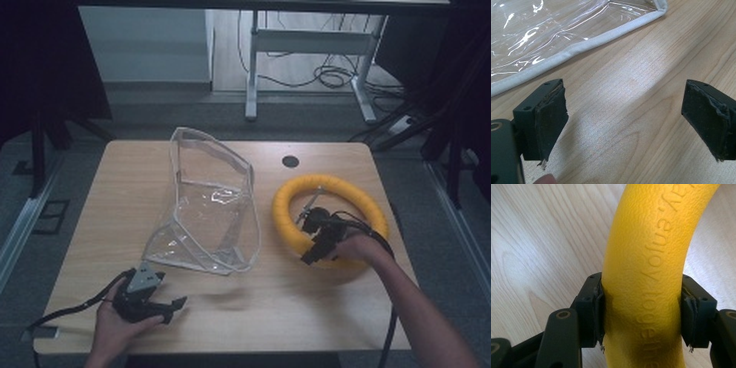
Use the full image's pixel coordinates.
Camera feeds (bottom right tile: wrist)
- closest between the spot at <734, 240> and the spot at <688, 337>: The spot at <688, 337>.
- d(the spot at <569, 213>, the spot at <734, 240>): 142 millimeters.
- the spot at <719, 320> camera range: 64 millimeters.
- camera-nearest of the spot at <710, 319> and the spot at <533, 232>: The spot at <710, 319>.
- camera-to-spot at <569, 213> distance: 148 millimeters.
